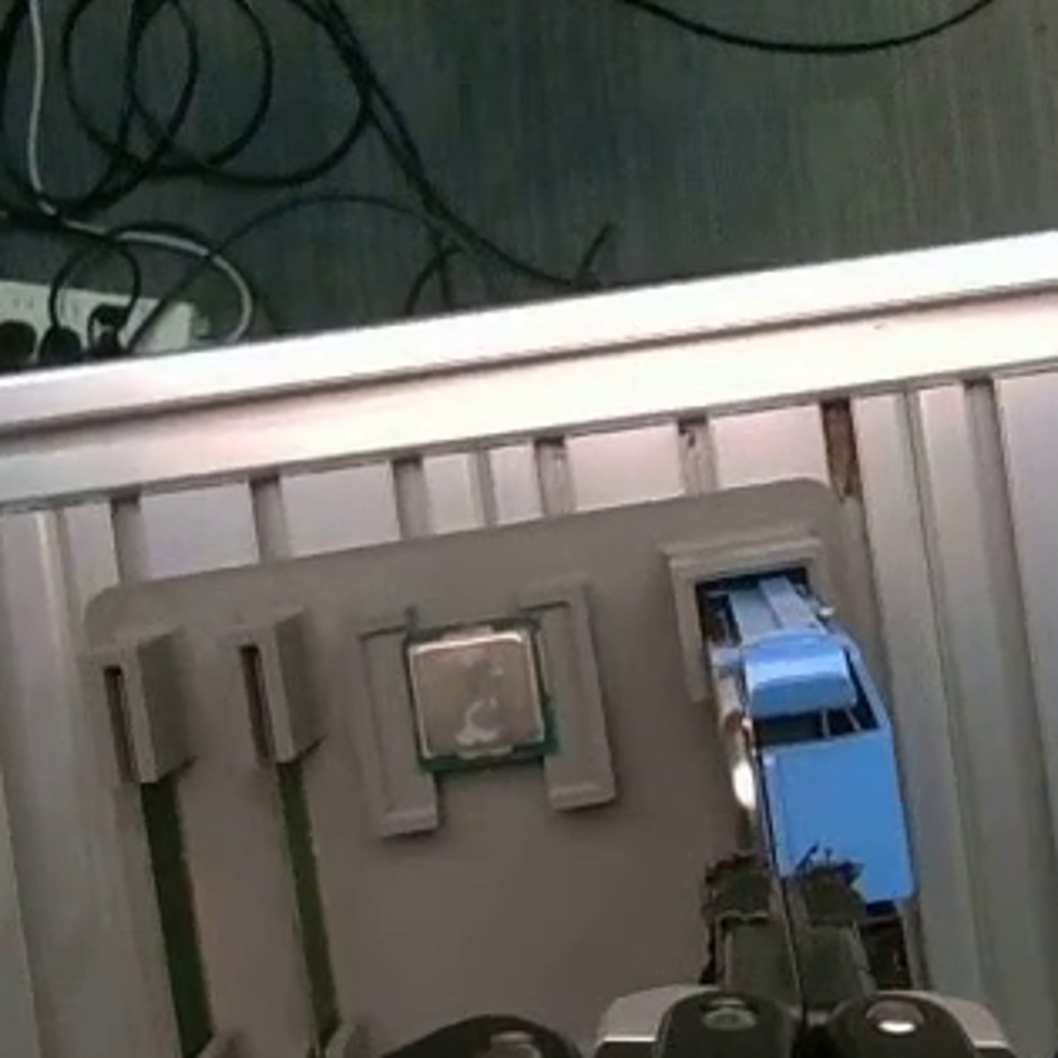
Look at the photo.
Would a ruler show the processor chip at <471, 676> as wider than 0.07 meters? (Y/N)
N

